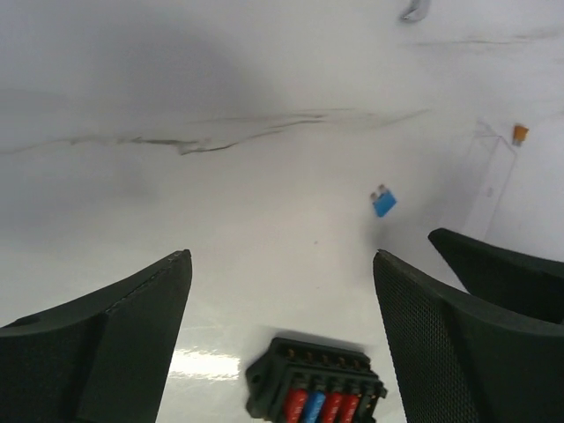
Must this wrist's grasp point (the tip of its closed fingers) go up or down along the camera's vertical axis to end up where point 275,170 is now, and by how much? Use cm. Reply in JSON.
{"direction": "up", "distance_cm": 4.4}

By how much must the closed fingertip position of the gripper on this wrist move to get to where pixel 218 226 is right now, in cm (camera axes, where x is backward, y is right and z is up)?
(-4.8, -3.0, 1.0)

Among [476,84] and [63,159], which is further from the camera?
[476,84]

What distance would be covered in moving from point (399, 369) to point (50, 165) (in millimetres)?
166

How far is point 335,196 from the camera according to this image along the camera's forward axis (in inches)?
9.33

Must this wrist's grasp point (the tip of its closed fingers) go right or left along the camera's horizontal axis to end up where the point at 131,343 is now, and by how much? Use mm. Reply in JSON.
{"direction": "left", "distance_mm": 35}

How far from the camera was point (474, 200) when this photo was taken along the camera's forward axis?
1.054 feet

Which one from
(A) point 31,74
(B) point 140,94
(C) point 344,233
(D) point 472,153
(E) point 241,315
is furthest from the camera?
(D) point 472,153

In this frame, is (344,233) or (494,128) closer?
(344,233)

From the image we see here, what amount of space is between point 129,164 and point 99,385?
4.54 inches

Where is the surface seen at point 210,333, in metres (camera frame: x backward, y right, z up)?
(-0.206, -0.043, -0.072)

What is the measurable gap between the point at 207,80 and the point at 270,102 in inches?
1.51

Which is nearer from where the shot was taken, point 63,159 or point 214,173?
point 63,159

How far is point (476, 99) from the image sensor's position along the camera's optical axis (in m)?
0.298

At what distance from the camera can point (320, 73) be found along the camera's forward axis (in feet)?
0.705

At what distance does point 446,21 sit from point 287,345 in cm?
26.8

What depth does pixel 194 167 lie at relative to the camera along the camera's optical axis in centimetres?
18.5

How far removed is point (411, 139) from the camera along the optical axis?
265 mm

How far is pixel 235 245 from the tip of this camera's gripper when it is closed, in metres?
0.059

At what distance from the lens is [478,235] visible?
33.4cm

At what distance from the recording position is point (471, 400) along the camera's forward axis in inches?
2.84

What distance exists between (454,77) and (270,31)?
170 mm

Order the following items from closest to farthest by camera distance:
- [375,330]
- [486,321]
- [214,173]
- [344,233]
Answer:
[486,321], [214,173], [344,233], [375,330]

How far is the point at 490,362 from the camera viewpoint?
2.54 inches

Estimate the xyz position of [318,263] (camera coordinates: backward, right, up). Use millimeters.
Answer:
(-239, 25, -34)

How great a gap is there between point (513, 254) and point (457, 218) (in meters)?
0.088

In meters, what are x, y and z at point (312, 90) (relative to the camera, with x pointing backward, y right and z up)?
(-0.214, 0.019, 0.076)
